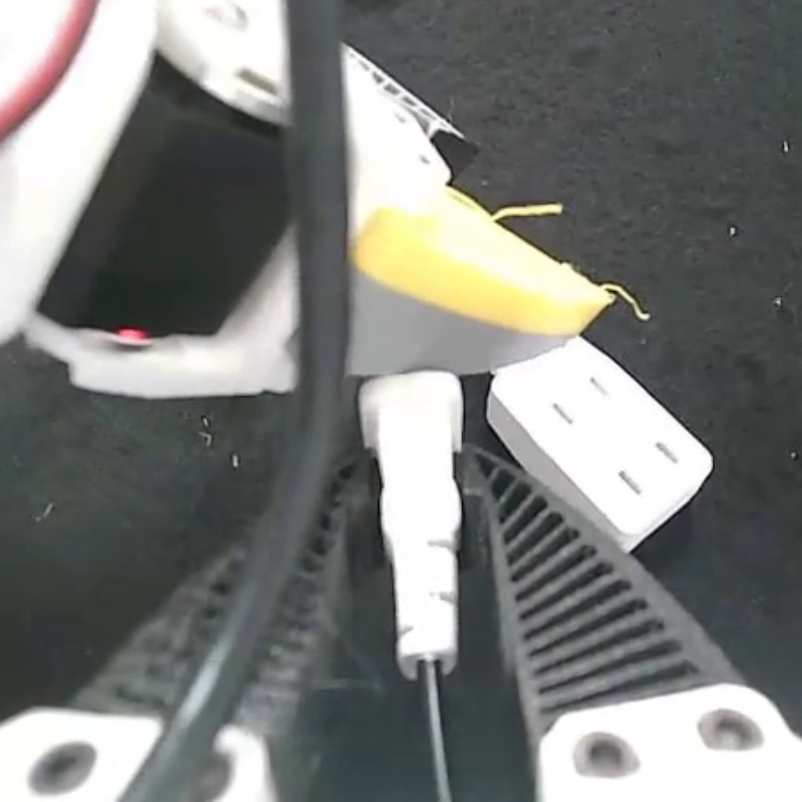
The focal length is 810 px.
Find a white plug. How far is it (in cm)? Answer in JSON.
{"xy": [409, 410], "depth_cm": 11.9}
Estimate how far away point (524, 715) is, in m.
0.08
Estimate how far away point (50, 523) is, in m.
0.18
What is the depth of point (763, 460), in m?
0.20
